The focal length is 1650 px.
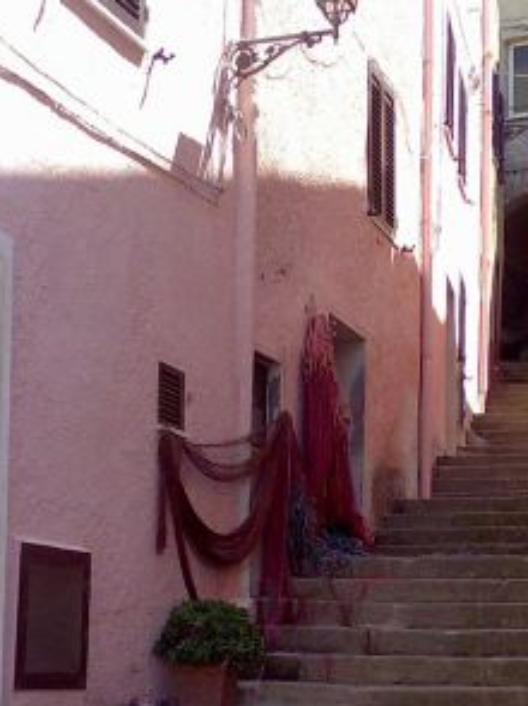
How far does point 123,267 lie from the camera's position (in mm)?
8899

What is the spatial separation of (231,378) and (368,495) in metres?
3.17

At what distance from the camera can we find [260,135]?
10.9 m

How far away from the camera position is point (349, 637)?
9.91m

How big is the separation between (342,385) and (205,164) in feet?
12.0

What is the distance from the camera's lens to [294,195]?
11606 mm

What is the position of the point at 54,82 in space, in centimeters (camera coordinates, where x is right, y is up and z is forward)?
(-101, 130, 820)

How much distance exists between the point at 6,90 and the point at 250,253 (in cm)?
296

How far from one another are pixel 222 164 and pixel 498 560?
127 inches

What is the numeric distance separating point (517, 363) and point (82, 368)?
15.0 m

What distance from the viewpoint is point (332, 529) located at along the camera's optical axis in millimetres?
11779

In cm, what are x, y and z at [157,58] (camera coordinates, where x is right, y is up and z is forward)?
(-58, 161, 932)

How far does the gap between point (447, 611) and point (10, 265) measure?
12.8 ft

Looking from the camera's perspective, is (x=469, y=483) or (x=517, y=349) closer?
(x=469, y=483)

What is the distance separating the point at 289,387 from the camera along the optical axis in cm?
1136

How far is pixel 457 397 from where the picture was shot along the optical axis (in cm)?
1757

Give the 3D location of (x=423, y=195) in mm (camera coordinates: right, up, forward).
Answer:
(1535, 1504, 15953)

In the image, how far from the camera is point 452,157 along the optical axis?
18.1 meters

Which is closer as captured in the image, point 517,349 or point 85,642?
point 85,642

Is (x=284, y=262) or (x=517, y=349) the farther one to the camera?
(x=517, y=349)

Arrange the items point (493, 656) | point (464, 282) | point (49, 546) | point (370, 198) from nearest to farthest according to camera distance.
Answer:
point (49, 546)
point (493, 656)
point (370, 198)
point (464, 282)

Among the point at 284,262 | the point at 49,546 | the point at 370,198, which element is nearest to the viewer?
the point at 49,546

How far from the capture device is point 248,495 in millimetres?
10406
